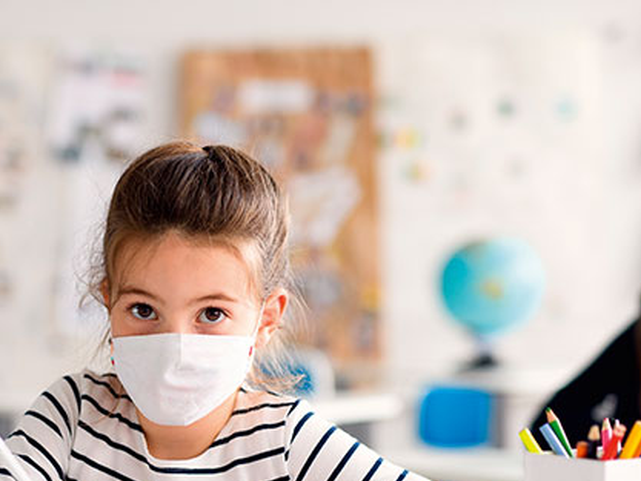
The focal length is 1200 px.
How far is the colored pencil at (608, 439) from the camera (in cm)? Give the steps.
Opposite edges: (608, 419), (608, 460)
True span across the line of sight ≈ 2.9 cm
Apparent span = 460 − 419 = 41 px
Distance = focal length × true span / apparent span = 1200 × 2.9 / 41 = 84.9 cm
